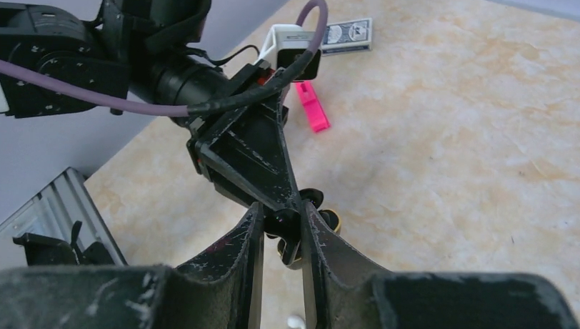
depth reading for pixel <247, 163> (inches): 8.8
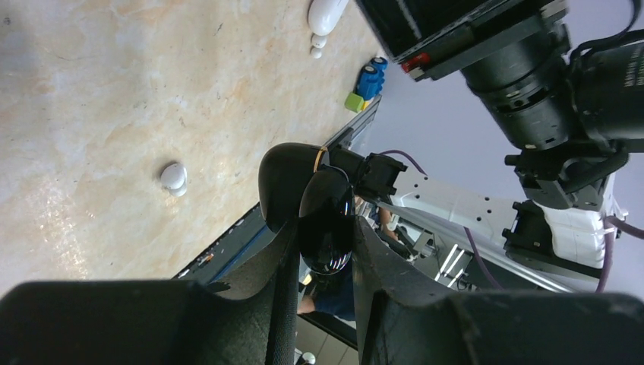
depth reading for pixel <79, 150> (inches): 6.8
